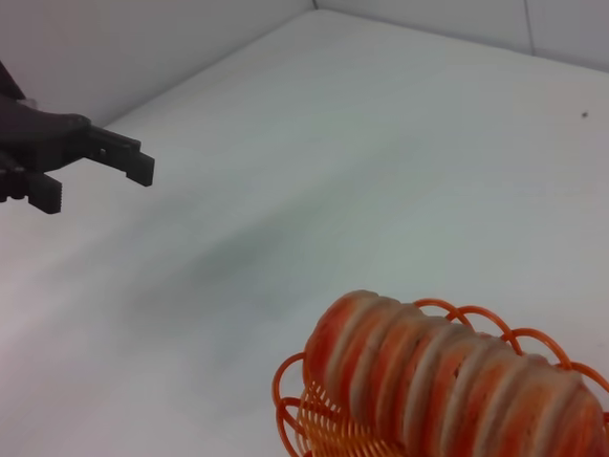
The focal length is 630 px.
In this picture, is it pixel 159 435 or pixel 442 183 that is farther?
pixel 442 183

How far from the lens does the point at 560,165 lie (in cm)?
43.8

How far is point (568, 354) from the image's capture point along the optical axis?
32.2 centimetres

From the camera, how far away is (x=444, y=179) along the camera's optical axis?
1.561ft

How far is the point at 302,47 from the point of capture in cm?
80.1

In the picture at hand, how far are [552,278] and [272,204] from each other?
0.250 meters

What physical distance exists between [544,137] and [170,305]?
30.6cm

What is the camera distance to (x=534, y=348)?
1.086ft

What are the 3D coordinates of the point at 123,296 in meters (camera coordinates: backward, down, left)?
(-0.515, 0.054, 0.146)

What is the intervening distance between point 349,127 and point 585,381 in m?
0.347

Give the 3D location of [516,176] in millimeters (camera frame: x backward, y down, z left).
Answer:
(-447, -37, -149)

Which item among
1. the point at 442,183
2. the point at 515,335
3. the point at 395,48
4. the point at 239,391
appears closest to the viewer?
the point at 515,335

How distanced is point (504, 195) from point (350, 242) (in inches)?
4.40

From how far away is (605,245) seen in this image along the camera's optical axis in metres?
0.368

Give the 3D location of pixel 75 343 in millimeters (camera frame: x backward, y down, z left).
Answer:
(-490, 87, 174)

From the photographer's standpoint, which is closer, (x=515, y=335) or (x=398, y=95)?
(x=515, y=335)

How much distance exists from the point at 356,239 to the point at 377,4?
40.0 cm

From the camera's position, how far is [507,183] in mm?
444

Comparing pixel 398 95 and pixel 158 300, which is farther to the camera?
pixel 398 95

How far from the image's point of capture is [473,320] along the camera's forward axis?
359 mm

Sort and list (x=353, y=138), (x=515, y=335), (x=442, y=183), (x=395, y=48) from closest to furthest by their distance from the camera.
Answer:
(x=515, y=335), (x=442, y=183), (x=353, y=138), (x=395, y=48)

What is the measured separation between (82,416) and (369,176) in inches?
10.84

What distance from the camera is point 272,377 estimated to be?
1.266 ft
